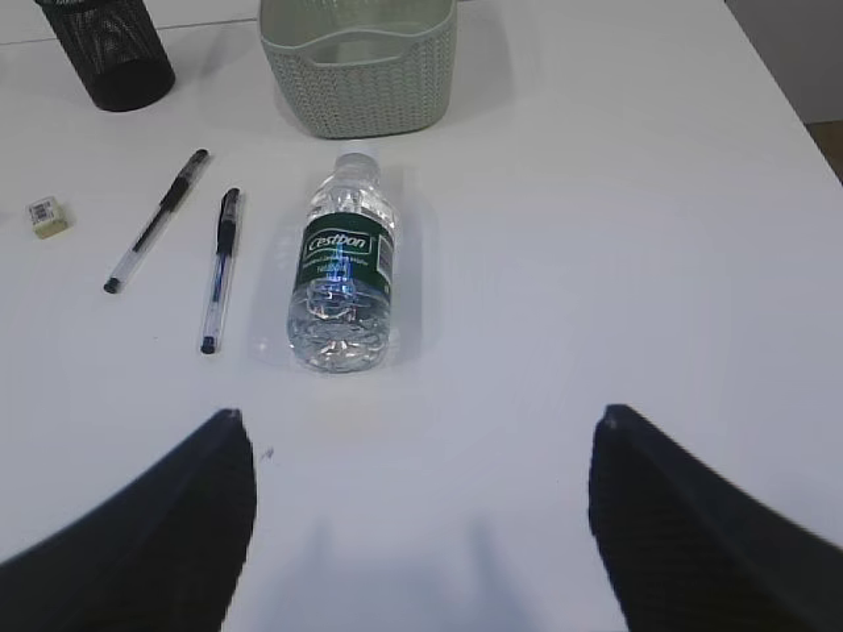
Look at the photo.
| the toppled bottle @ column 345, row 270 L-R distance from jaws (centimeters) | 4 left |
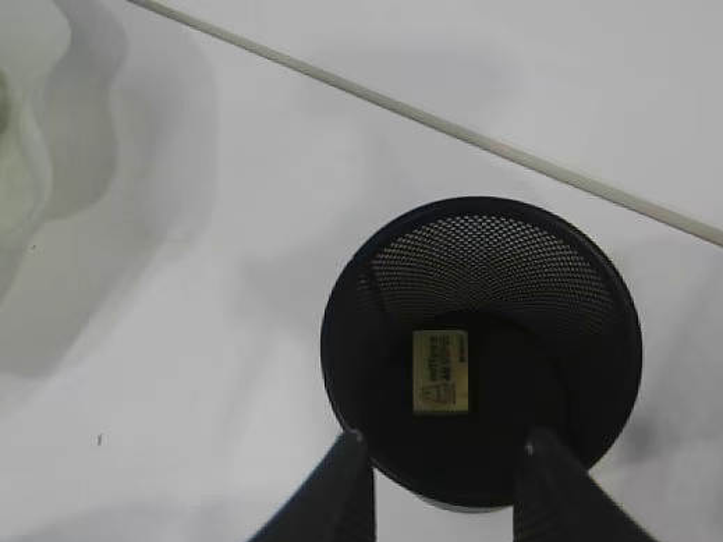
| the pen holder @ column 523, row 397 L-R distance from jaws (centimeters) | 3 right |
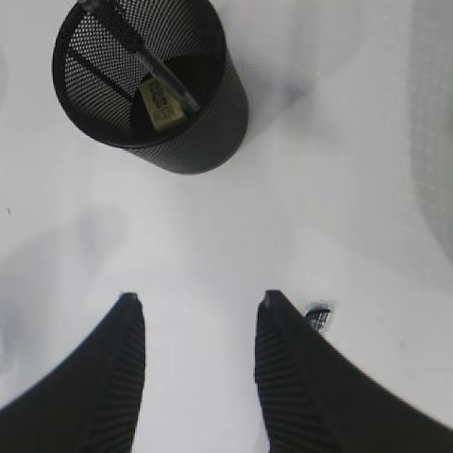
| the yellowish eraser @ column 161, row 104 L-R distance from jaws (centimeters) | 2 left |
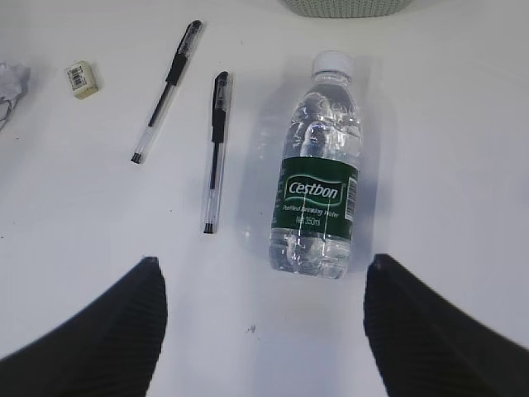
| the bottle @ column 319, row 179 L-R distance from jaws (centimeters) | 4 right |
